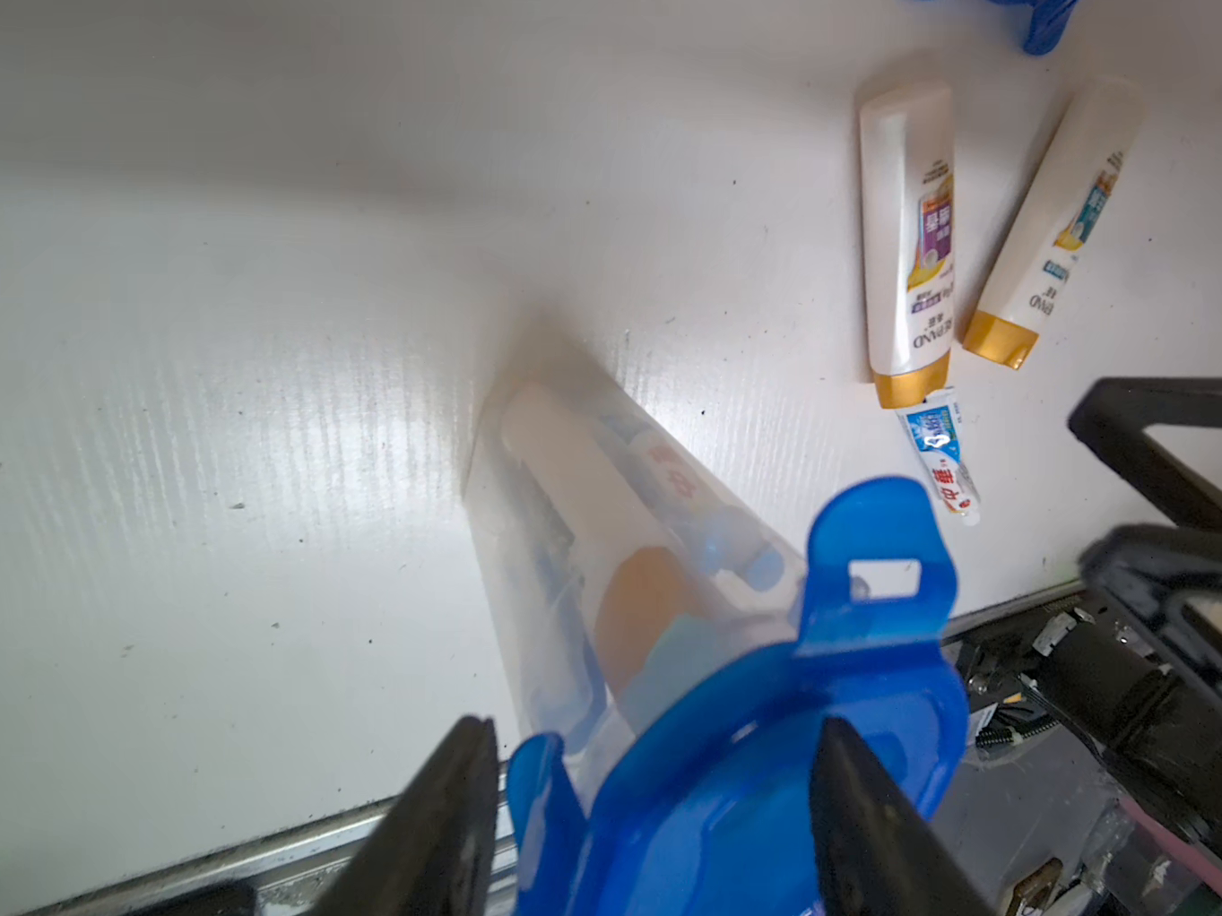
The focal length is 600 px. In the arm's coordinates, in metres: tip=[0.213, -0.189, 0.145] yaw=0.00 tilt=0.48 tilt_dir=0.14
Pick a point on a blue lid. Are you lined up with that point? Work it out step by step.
Blue lid: pixel (688, 860)
Spot straight below the gripper: (653, 749)
Gap right in the picture ≈ 0.003 m
Gap up in the picture ≈ -0.017 m
Picture right, in the arm's axes = (cos(yaw), sin(yaw)) = (cos(0.00), sin(0.00)) = (1.000, 0.000)
Picture up, in the arm's axes = (-sin(yaw), cos(yaw)) = (0.000, 1.000)
Move = gap right × picture right + gap up × picture up = 0.003 × (1.000, 0.000) + (-0.017) × (0.000, 1.000) = (0.003, -0.017) m
New position = tip + move = (0.213, -0.189) + (0.003, -0.017) = (0.216, -0.206) m
Length of the move = √(0.003² + (-0.017)²) = 0.017 m
Lined up (within 0.02 m)? 0.017 < 0.02, so yes
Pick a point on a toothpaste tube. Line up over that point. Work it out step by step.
Toothpaste tube: pixel (933, 423)
Spot straight below the gripper: (653, 749)
Gap right in the picture ≈ 0.213 m
Gap up in the picture ≈ -0.037 m (measured in the arm's xy plane; from this camera angle, the point appears above the landing spot)
Picture right, in the arm's axes = (cos(yaw), sin(yaw)) = (cos(0.00), sin(0.00)) = (1.000, 0.000)
Picture up, in the arm's axes = (-sin(yaw), cos(yaw)) = (0.000, 1.000)
Move = gap right × picture right + gap up × picture up = 0.213 × (1.000, 0.000) + (-0.037) × (0.000, 1.000) = (0.213, -0.037) m
New position = tip + move = (0.213, -0.189) + (0.213, -0.037) = (0.426, -0.226) m
Length of the move = √(0.213² + (-0.037)²) = 0.216 m
Lined up before the move (within 0.02 m)? 0.216 ≥ 0.02, so no
